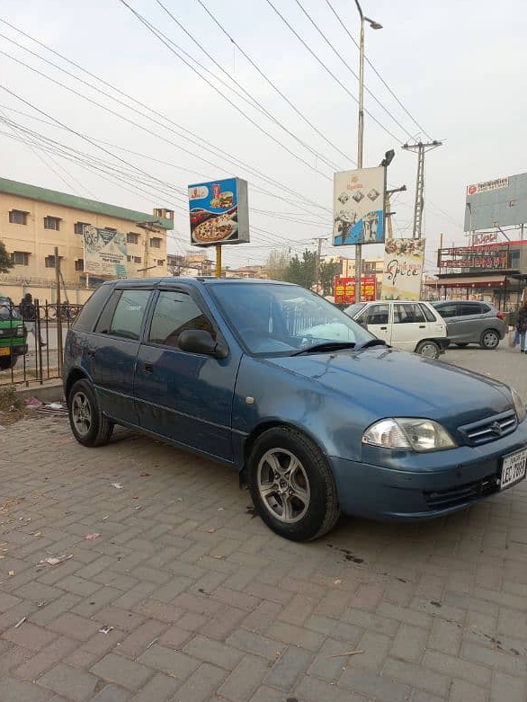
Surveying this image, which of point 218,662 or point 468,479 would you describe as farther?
point 468,479

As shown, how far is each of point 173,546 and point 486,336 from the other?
15683 millimetres

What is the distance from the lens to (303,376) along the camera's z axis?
3.20 metres

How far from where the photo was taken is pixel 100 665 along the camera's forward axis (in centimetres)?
215

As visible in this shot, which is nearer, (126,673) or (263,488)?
(126,673)

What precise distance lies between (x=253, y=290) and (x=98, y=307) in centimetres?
186

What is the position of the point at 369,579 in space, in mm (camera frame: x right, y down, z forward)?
(587, 1269, 2820)

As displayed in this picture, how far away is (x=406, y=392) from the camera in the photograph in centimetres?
305

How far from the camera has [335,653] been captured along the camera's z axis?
7.30 ft

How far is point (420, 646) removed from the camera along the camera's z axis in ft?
7.45

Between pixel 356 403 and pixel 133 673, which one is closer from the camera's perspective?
pixel 133 673

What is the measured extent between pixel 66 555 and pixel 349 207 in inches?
652

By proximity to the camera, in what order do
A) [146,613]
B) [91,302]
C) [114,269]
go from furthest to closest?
[114,269] > [91,302] > [146,613]

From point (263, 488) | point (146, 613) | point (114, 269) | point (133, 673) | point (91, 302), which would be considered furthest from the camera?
point (114, 269)

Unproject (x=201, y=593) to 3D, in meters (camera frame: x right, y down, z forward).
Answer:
(-0.32, 1.28, 2.68)

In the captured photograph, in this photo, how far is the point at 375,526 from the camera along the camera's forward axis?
3.43 metres

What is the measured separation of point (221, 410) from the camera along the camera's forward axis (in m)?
3.53

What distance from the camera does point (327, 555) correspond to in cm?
306

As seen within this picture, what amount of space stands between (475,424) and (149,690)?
85.0 inches

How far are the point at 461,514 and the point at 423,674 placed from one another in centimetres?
171

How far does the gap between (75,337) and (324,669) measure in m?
4.13

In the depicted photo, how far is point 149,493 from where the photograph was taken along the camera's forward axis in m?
4.05

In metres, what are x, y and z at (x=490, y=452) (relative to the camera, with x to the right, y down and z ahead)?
(1.31, 0.59, 2.92)
